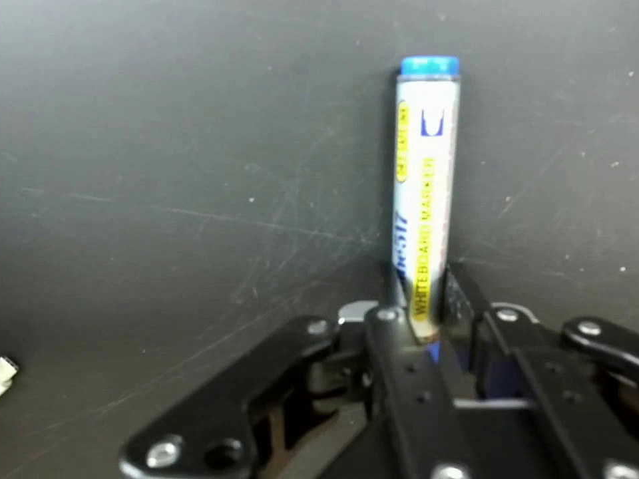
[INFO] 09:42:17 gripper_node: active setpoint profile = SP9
Operator: What's the range from the camera to the tabletop @ x=172, y=133? (Unit: cm) Round it.
Robot: 16
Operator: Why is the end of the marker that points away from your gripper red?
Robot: That end of the marker is actually blue, not red.
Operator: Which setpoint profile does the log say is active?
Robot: The log says the active setpoint profile is SP9.
Operator: How far does the blue marker @ x=426, y=186 lie from the point of view of this shot? (Unit: cm) Round it.
Robot: 15
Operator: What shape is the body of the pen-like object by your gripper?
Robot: A long, thin cylinder
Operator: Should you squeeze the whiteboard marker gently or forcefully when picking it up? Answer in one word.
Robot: Gently
